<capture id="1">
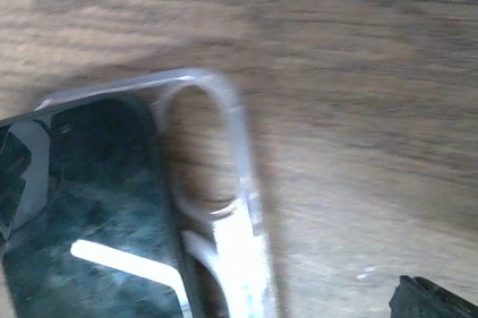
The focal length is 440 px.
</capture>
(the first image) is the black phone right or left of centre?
left
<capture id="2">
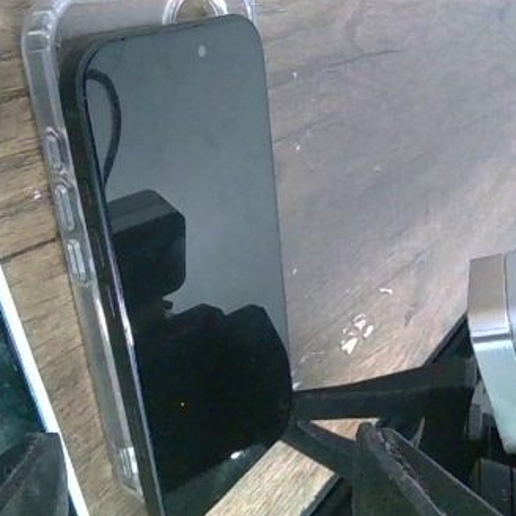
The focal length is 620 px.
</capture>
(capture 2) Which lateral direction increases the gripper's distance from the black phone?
right
